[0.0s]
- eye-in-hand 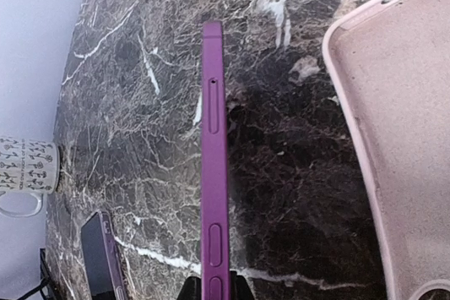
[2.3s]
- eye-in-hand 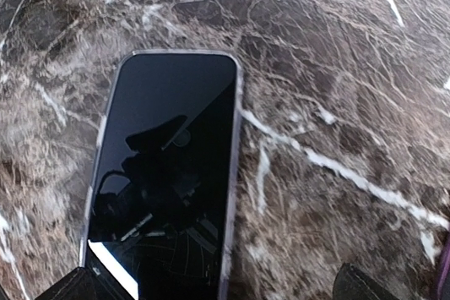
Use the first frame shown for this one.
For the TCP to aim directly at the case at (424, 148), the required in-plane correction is seventy-four millimetres right and forty-eight millimetres up.
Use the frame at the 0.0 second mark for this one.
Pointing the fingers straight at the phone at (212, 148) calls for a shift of one millimetre left and forty-nine millimetres up.
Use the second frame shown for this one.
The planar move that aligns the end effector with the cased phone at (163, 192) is twenty-five millimetres left and five millimetres up.
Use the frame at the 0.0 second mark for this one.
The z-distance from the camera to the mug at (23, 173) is three hundred sixty-eight millimetres.
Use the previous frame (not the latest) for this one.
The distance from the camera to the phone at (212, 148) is eighty-four millimetres.
